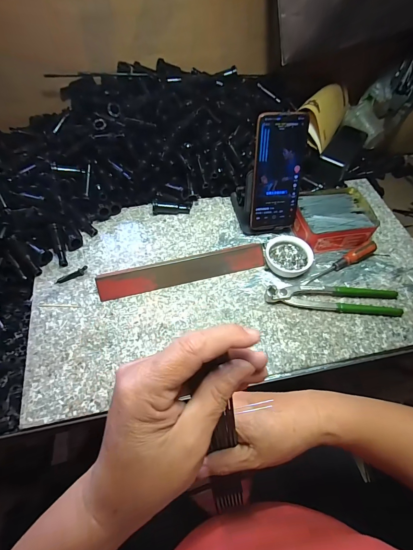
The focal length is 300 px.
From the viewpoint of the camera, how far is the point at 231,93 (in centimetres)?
60.9

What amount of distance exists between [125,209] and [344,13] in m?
0.496

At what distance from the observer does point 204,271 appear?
1.563ft

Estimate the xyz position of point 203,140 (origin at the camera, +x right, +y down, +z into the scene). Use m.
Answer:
(-0.005, -0.252, 0.581)

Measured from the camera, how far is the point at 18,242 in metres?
0.463

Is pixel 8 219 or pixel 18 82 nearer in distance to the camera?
pixel 8 219

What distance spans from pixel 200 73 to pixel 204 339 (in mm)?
653

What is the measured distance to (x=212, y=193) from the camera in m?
0.575

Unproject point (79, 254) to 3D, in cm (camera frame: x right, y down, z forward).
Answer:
(-21.1, -3.3, 49.7)

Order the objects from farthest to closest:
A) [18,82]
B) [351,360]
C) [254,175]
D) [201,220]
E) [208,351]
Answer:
[18,82]
[201,220]
[254,175]
[351,360]
[208,351]

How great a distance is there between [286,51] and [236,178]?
22.8 cm

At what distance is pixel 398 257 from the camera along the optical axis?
517 mm

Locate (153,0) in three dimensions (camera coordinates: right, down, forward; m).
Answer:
(-0.091, -0.469, 0.543)

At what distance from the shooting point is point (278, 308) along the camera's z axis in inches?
17.52

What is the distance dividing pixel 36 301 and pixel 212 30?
59.1cm

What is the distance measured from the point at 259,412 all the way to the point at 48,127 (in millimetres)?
659

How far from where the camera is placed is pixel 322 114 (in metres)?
0.588

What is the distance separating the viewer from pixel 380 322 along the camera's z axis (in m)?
0.438

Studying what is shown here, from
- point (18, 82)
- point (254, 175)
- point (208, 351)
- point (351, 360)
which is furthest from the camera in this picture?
point (18, 82)

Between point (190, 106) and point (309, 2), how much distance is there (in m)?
0.244

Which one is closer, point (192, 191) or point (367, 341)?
point (367, 341)

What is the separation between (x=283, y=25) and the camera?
1.728 feet

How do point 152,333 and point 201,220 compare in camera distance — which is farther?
point 201,220
